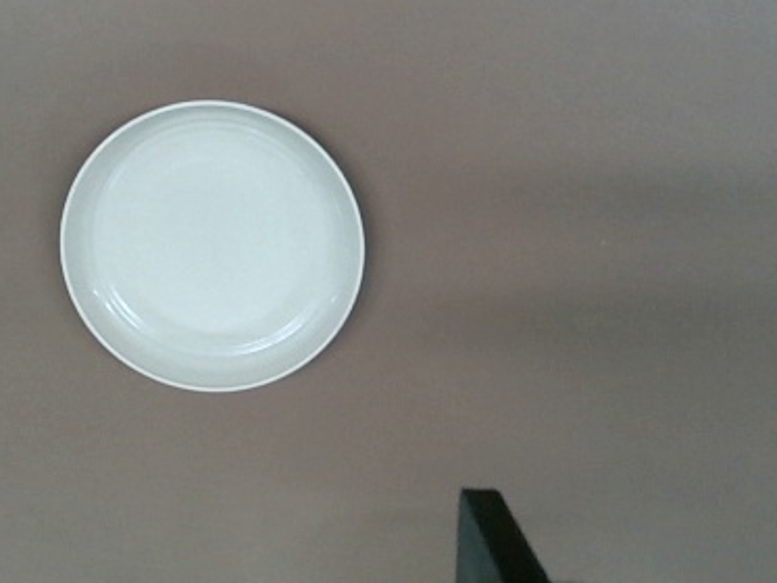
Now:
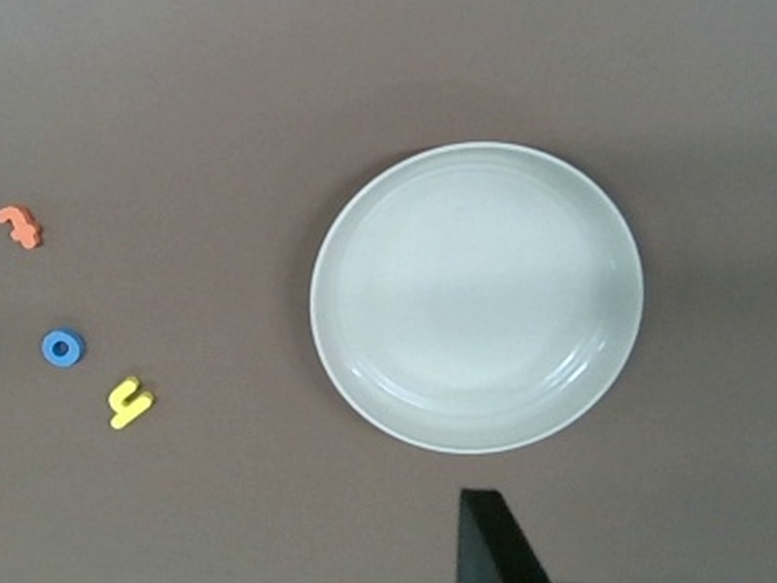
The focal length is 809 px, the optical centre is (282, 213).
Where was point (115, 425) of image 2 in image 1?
out of view
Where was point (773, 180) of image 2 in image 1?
[489, 160]
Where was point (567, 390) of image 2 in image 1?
[297, 339]
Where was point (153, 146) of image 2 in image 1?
out of view
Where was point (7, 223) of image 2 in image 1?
out of view
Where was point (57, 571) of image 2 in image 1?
out of view
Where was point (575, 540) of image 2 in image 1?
[308, 479]
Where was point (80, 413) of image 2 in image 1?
out of view
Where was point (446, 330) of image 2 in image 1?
[192, 276]
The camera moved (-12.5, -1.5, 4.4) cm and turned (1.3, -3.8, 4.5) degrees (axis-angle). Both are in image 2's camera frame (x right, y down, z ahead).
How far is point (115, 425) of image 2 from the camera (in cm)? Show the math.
Same point in image 1: out of view, so can't triangulate
Depth by eye ~ 54.4 cm
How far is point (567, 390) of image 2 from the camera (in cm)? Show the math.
Same point in image 1: (297, 339)
Lens distortion: small
Corrected for the turn = (297, 339) rotated by (-1.3, 3.8, -4.5) degrees = (362, 355)
Shift in x = 362 - 567 = -205 px
Pixels from centre = 362 - 282 = 80 px
Depth = (focal length * move right - pixels from centre * move ahead) / shift = (809 * (-12.5) - 80 * 4.4) / (-205) = (-10112.5 - 352) / (-205) = -10464.5 / (-205) = 51.0 cm
